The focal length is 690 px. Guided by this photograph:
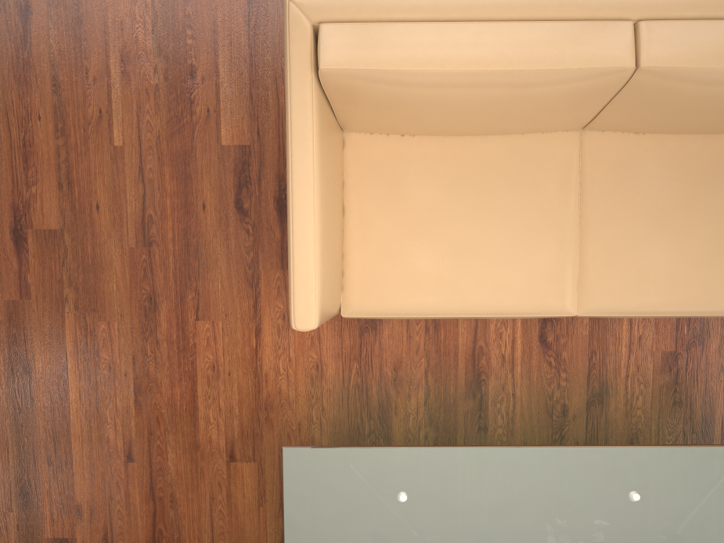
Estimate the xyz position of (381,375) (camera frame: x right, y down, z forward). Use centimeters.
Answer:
(8, 40, 263)

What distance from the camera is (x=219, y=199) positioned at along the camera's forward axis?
262 centimetres

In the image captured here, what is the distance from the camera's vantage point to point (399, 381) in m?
2.64

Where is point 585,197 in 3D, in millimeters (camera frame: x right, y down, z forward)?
(707, -232, 2221)

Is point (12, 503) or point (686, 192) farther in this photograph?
point (12, 503)

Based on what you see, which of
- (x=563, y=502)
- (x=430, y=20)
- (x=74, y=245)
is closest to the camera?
(x=430, y=20)

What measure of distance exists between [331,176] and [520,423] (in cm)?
128

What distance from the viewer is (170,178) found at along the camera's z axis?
8.59 feet

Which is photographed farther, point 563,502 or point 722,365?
point 722,365

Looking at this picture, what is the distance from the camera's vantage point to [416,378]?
8.65ft

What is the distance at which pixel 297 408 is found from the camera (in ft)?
8.66

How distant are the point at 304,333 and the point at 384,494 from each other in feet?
2.52

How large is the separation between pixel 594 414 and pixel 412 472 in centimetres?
93

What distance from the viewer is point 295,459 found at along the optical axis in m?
2.08

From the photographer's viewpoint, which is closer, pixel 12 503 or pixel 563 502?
pixel 563 502

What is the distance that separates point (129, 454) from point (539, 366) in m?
1.63

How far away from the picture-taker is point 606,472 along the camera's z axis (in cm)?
208

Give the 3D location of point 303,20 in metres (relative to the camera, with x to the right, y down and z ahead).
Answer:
(-0.15, -0.63, 1.81)

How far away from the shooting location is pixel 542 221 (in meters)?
2.21

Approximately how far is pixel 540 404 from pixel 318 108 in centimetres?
146

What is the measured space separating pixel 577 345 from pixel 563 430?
1.11ft

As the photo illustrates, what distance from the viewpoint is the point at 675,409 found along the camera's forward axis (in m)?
2.64

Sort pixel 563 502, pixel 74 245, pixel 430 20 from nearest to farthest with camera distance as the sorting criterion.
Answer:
pixel 430 20 → pixel 563 502 → pixel 74 245
